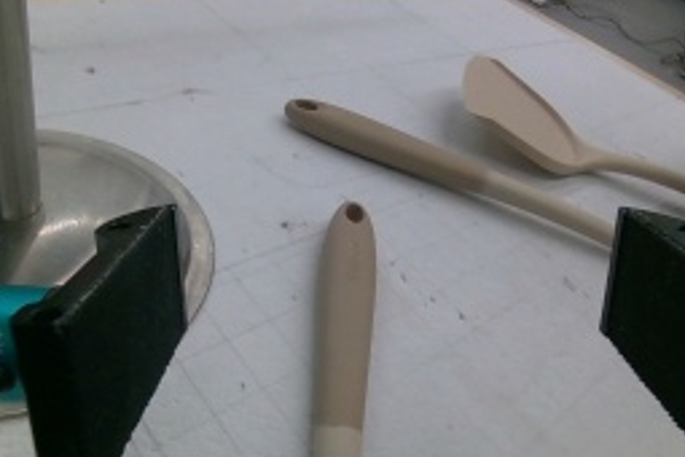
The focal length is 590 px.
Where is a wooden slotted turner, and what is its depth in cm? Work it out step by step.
Position in the image: (345, 337)
Edges: (315, 368), (366, 371)
Span in pixels = sqrt((366 - 315)^2 + (371 - 368)^2) = 51 px
Physical span ≈ 1.8 cm
Distance from the camera = focal length * physical span / span in pixels = 590 * 1.8 / 51 = 20.8 cm
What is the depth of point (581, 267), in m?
0.313
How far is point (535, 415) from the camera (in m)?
0.227
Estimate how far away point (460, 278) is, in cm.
27.8
